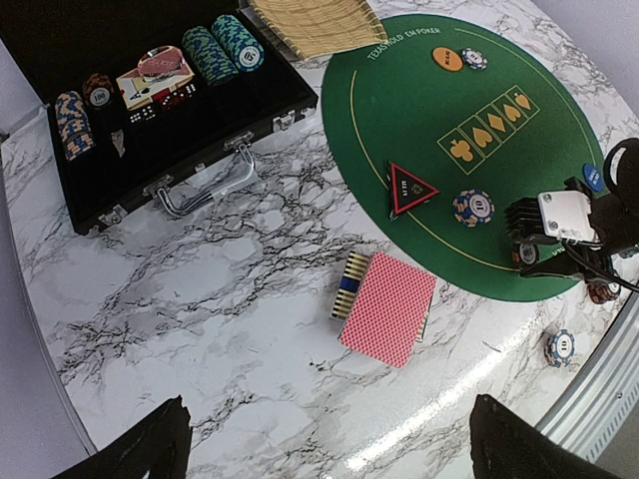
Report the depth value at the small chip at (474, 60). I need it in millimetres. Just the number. 433
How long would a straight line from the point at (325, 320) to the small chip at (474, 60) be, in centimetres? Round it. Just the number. 44
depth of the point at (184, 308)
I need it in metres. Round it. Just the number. 0.30
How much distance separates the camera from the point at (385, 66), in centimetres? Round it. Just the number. 41
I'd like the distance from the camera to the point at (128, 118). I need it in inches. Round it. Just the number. 13
